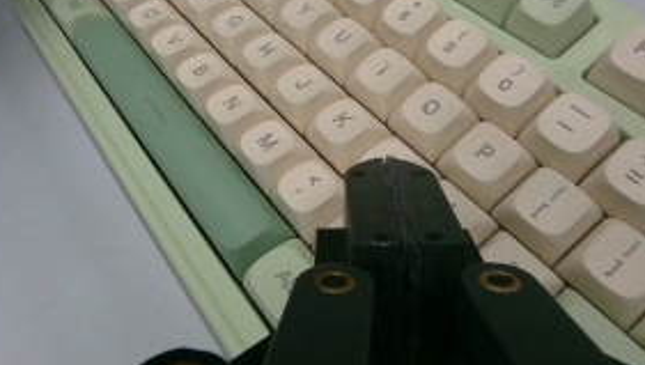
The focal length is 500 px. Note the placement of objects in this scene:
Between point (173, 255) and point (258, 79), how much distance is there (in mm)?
57

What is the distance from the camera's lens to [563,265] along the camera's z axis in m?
0.105

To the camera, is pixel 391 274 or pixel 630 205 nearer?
pixel 391 274

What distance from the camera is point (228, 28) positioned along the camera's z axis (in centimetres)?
16.0

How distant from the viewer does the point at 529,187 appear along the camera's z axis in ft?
0.367

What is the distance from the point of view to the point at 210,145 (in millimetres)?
141

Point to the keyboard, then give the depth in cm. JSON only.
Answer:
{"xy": [235, 324], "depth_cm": 11.7}

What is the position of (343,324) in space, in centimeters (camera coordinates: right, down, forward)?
(0.3, 1.7, 6.1)

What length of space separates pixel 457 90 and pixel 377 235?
74mm

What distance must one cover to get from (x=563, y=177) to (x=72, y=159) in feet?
0.534

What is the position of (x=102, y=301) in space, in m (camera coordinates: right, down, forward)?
(-0.066, 0.036, 0.152)

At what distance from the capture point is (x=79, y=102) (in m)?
0.169

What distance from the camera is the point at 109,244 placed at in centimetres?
16.2

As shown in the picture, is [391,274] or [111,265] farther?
[111,265]

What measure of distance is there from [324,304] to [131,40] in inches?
5.63

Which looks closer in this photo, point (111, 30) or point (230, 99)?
point (230, 99)

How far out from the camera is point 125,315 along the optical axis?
0.148m

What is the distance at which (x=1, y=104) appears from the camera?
0.206 metres
